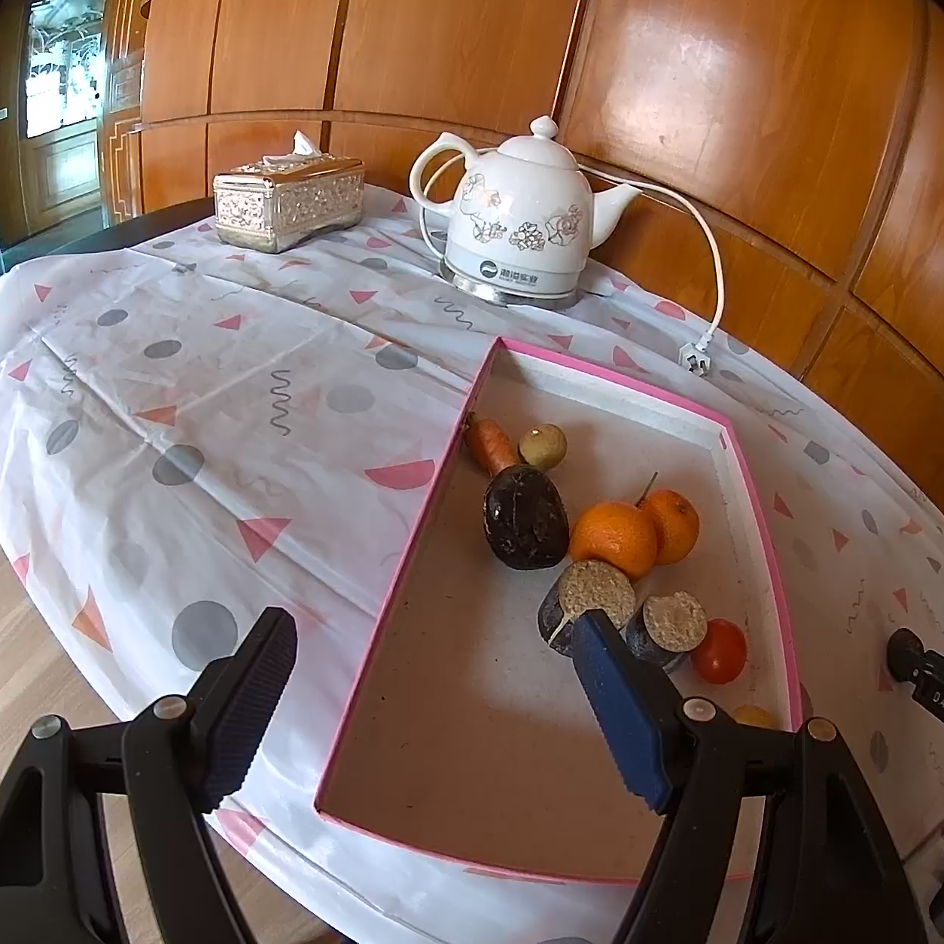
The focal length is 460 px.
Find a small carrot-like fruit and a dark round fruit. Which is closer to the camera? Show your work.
Small carrot-like fruit: at (488, 443), depth ≈ 24.1 cm
Dark round fruit: at (526, 528), depth ≈ 19.1 cm
Comparison: 19.1 < 24.1
Closer to the camera: dark round fruit
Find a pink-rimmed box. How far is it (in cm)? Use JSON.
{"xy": [467, 751], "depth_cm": 14.9}
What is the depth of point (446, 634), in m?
0.182
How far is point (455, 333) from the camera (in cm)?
35.8
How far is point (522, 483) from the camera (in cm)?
19.7
